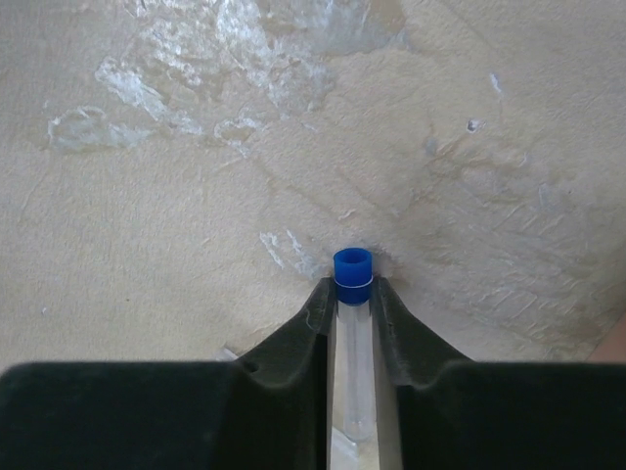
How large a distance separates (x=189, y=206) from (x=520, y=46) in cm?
11.3

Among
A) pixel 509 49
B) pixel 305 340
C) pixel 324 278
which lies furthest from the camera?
pixel 324 278

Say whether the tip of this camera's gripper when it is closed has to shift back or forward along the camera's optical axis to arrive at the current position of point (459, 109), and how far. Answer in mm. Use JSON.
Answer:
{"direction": "back", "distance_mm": 26}

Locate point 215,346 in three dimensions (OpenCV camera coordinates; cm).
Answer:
(-3.8, 4.4, 17.1)

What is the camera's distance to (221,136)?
0.136 meters

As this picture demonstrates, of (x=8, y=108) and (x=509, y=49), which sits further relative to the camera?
(x=8, y=108)

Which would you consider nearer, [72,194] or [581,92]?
[581,92]

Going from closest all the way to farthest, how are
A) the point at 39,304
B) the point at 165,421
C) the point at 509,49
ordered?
the point at 165,421 → the point at 509,49 → the point at 39,304

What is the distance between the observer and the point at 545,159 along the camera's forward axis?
0.124m

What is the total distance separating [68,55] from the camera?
5.23 inches

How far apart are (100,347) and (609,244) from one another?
0.639ft

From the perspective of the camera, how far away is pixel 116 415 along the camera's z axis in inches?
1.32

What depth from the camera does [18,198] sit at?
15.5 centimetres

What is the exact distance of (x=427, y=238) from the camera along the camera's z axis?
140 mm

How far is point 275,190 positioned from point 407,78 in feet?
0.176

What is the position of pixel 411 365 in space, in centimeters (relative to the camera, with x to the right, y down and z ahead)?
(1.7, 2.2, 7.1)

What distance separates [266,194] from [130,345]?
88 mm

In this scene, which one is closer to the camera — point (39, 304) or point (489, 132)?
point (489, 132)

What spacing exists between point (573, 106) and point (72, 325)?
0.637 feet

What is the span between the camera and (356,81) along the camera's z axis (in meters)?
0.124

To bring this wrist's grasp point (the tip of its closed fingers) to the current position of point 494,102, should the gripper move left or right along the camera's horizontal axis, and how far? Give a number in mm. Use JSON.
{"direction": "right", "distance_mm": 39}

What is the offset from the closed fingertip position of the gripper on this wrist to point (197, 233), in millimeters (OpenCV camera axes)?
(-54, -18, 3)

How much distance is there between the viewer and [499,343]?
15.3cm

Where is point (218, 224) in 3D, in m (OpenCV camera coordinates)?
(-0.032, -0.003, 0.149)

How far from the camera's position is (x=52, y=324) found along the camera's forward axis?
177mm

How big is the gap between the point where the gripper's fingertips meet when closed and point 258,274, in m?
0.035

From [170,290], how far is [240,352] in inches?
1.42
